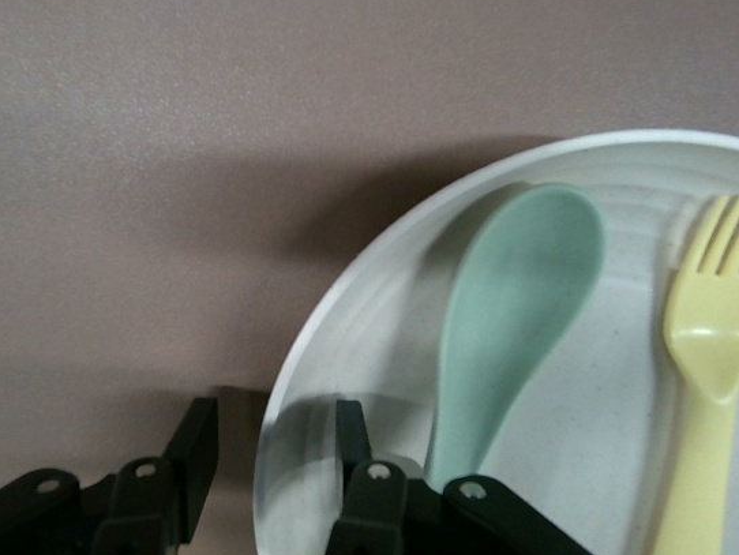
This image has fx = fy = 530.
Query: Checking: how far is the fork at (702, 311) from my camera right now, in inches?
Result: 6.0 in
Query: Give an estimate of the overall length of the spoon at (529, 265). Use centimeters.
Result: 7.1 cm
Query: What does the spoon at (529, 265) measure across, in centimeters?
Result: 3.1 cm
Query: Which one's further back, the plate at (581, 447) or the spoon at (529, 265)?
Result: the plate
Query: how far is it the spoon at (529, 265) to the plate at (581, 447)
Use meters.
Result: 0.068 m
